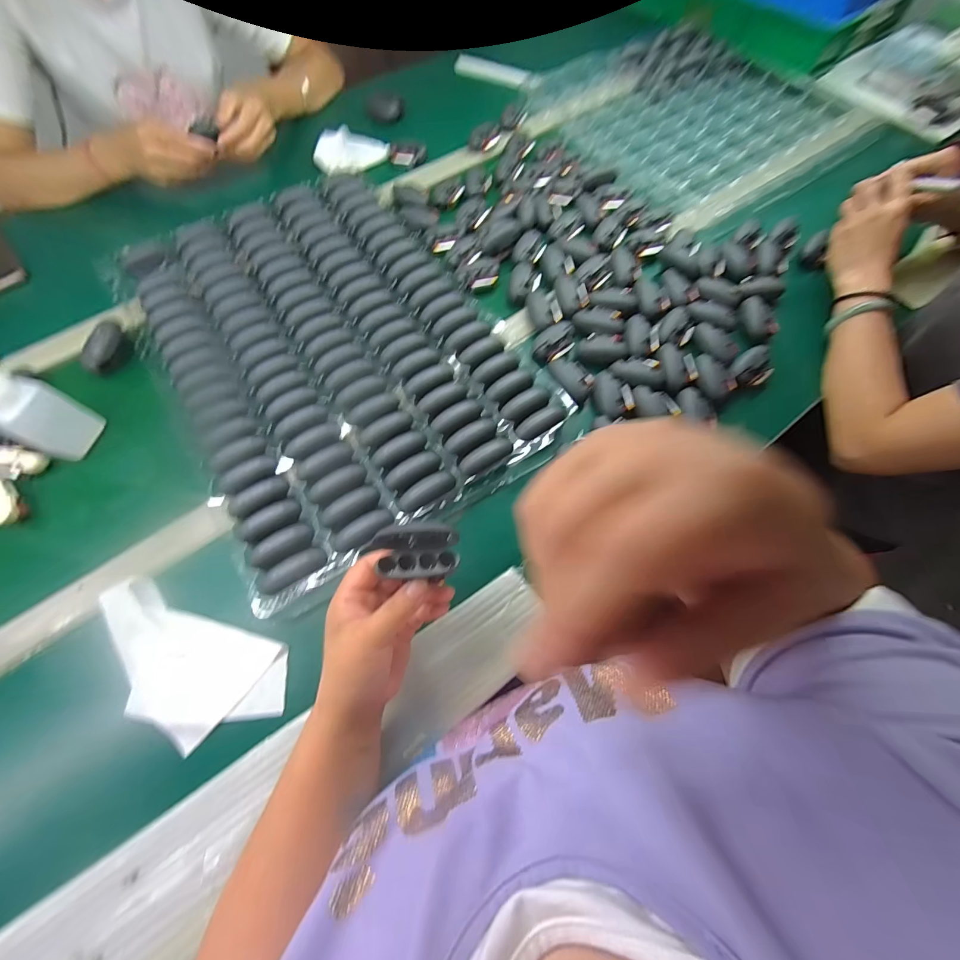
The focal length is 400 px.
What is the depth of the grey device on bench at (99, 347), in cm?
51.2
